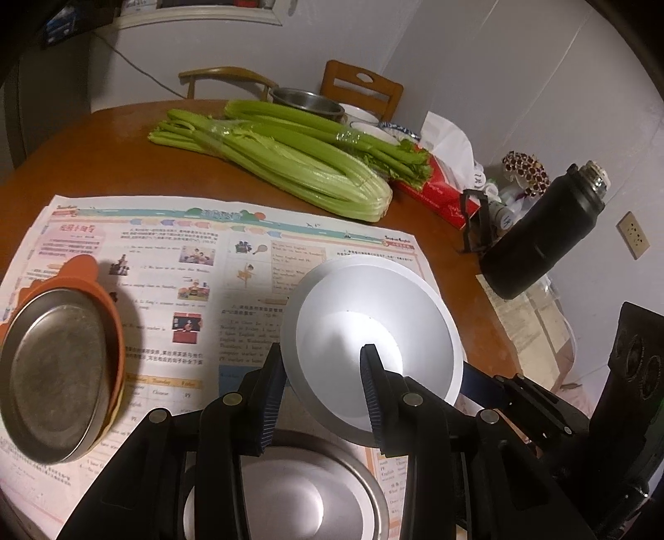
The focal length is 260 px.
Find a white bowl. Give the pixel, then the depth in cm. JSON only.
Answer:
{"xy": [373, 327], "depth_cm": 17.7}

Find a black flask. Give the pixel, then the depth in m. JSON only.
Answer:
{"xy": [539, 241], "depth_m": 0.292}

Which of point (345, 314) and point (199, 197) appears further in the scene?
point (199, 197)

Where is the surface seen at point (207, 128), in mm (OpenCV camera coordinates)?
(-172, -223, 288)

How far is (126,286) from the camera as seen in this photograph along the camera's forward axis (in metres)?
0.179

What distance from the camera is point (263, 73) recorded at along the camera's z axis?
89.7cm

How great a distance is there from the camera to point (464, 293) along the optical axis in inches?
13.52

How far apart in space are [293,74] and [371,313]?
1.323 meters

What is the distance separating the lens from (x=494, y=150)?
0.676 m

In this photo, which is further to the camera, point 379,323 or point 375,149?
point 375,149

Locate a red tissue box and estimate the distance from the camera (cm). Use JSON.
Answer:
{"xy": [439, 191], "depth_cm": 40.7}

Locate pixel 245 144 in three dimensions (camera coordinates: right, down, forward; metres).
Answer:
(-0.107, -0.183, 0.288)

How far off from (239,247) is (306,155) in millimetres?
157

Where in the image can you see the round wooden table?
(83,158)

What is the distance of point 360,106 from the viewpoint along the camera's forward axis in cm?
100.4

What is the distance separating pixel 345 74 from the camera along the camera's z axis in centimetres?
85.9

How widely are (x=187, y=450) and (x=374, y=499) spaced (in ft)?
0.434

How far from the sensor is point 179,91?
80.5 centimetres

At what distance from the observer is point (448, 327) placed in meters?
0.147

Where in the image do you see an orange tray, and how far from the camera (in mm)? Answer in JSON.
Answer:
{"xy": [116, 332], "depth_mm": 129}

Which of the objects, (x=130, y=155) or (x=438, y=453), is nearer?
(x=438, y=453)
